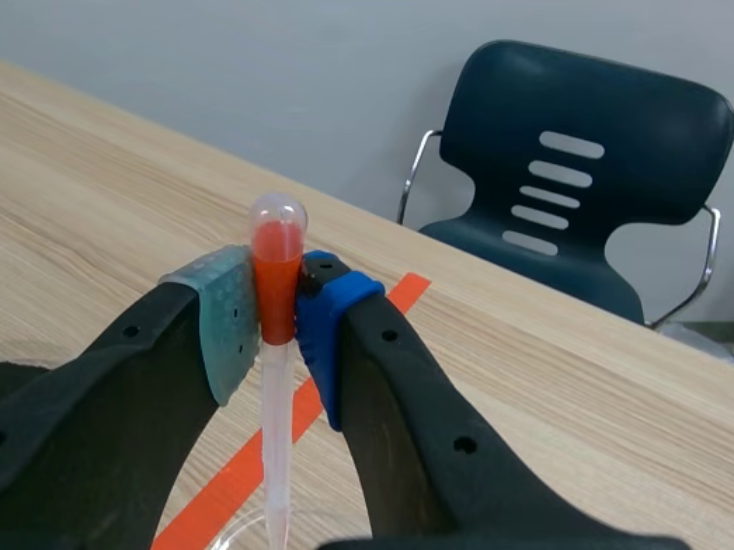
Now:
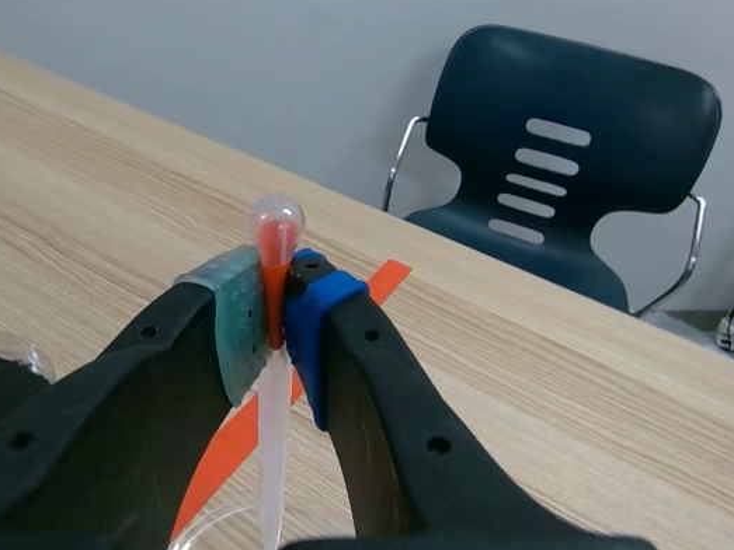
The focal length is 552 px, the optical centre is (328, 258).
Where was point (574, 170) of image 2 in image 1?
[588, 182]
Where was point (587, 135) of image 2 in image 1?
[600, 147]
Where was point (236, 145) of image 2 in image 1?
[253, 159]
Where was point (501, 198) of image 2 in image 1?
[515, 210]
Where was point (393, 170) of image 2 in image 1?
[408, 183]
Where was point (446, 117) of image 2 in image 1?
[460, 130]
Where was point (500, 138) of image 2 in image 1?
[513, 150]
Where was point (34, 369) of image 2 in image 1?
hidden
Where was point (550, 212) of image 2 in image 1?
[564, 224]
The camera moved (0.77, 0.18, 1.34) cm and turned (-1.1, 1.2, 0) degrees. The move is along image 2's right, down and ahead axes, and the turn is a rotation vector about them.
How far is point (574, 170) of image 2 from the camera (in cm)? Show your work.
Same point in image 1: (588, 182)
Lens distortion: small
Without the rotation = (588, 182) rotated by (1.1, -1.2, 0) degrees = (575, 172)
Parallax in y = 172 - 170 = 2 px, too small to triangulate
Depth: about 97.1 cm
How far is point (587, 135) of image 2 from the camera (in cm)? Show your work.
Same point in image 1: (600, 147)
Lens distortion: small
Without the rotation = (600, 147) rotated by (1.1, -1.2, 0) degrees = (587, 137)
Parallax in y = 137 - 135 = 2 px, too small to triangulate
Depth: about 93.8 cm
